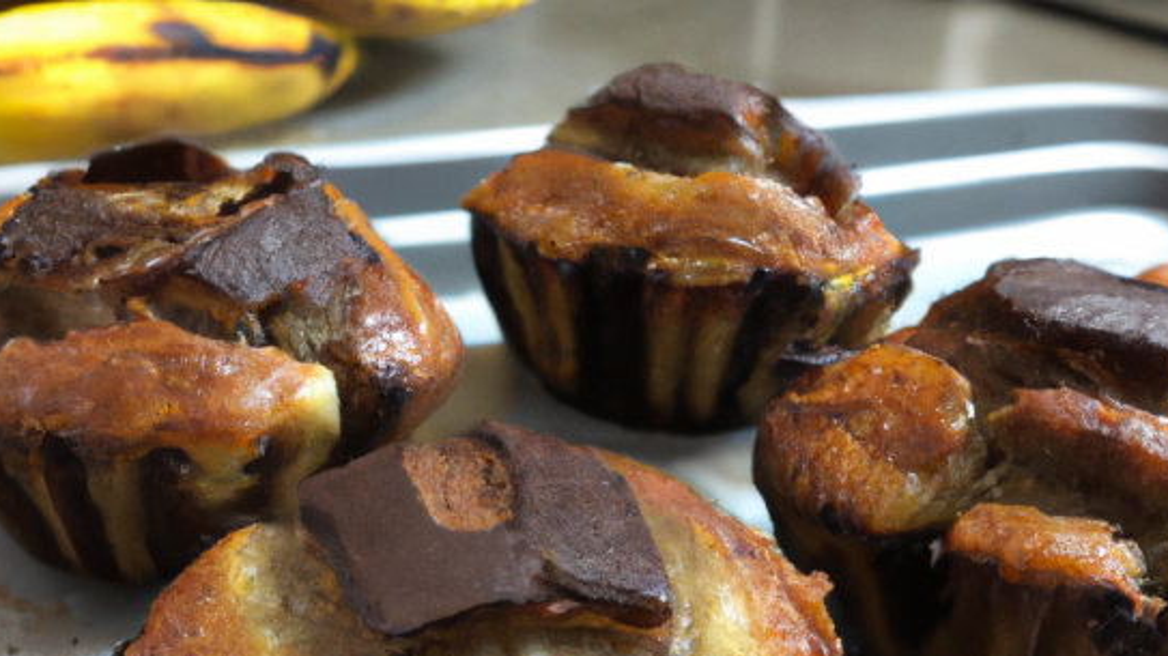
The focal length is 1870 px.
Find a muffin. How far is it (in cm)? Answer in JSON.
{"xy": [162, 353], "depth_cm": 24.5}
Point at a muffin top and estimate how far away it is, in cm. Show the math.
Location: (687, 186)
Edge pixels: (485, 181), (906, 250)
Size in pixels = √((906 − 485)² + (250 − 181)²) = 427 px
True size ≈ 6.5 cm
Distance = focal length × true size ÷ size in pixels = 1870 × 6.5 ÷ 427 = 28.5 cm
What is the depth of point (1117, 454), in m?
0.236
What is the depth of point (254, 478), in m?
0.249
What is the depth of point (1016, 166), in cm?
37.1
